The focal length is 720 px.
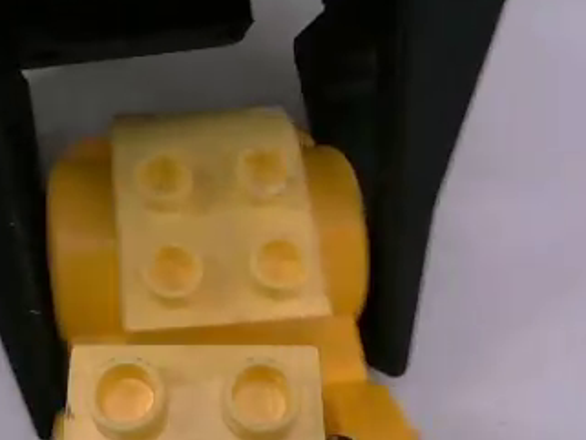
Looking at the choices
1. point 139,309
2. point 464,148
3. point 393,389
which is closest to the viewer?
point 139,309

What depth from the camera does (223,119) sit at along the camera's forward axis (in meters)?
0.119

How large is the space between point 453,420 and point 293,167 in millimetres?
65

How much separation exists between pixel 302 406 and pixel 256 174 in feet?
0.131

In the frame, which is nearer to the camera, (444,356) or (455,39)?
(455,39)

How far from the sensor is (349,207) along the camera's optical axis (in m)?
0.119

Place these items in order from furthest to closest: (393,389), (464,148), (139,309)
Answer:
(464,148) > (393,389) > (139,309)

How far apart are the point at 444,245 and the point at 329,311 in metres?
0.061

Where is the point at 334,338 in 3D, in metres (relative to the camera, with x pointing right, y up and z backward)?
(0.006, -0.018, -0.112)

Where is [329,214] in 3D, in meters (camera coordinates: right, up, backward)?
(0.006, 0.001, -0.117)

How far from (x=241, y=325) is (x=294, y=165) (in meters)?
0.028

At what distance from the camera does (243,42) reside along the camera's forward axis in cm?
18.6

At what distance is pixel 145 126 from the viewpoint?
0.383ft

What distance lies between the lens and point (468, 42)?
114mm

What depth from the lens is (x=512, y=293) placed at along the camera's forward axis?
16.4cm

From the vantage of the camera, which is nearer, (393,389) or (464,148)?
(393,389)

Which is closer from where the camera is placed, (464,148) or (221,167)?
(221,167)

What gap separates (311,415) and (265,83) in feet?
0.355

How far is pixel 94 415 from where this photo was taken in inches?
3.33

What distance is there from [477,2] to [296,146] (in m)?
0.034

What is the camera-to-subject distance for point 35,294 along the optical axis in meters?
0.110

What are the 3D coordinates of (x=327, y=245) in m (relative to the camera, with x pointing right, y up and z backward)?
(0.005, -0.004, -0.116)

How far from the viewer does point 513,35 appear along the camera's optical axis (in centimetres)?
20.1
